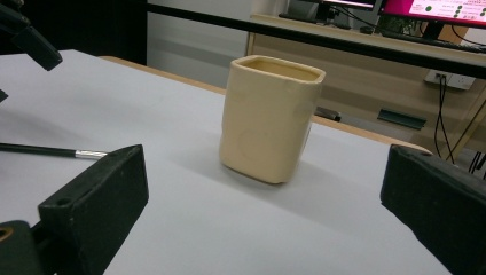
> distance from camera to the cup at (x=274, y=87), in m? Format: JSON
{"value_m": 0.203}
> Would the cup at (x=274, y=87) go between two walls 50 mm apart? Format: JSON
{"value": false}
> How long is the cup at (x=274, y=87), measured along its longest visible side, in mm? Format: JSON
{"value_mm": 129}
